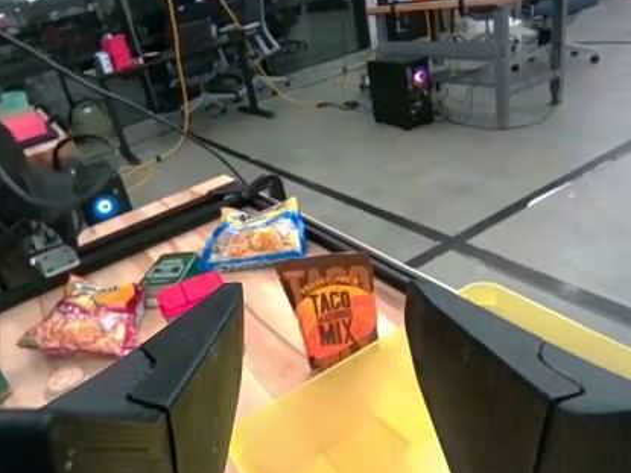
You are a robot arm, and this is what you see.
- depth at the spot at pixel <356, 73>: 17.8 ft
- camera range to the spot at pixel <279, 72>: 18.2 ft
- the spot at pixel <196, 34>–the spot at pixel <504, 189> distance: 10.6 ft
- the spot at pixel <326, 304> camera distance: 1.4 ft
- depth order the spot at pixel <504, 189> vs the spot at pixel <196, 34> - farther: the spot at pixel <196, 34>
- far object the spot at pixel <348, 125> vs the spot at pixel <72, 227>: the spot at pixel <348, 125>
